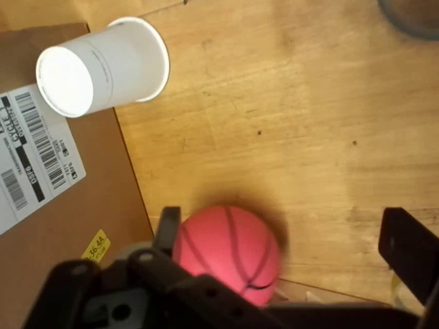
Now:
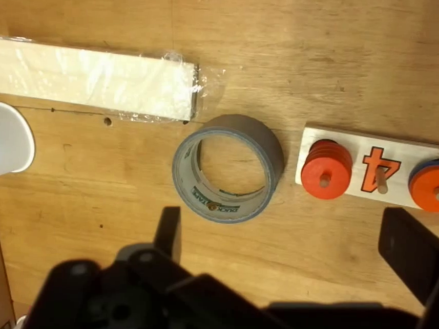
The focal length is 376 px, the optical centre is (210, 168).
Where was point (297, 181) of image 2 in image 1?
out of view
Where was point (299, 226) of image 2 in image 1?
out of view
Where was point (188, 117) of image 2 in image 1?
out of view
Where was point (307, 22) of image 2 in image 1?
out of view
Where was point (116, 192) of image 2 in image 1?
[275, 80]
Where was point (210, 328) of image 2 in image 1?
on the gripper
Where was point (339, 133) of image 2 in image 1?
out of view
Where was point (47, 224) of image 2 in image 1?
[193, 153]
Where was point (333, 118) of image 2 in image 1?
out of view
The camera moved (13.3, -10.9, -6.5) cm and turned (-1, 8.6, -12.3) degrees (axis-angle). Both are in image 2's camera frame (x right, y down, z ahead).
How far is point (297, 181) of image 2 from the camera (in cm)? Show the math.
In image 1: out of view, so can't triangulate
Depth by eye ≈ 34.9 cm
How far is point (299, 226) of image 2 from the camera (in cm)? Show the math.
In image 1: out of view, so can't triangulate
Depth by eye ≈ 37.2 cm
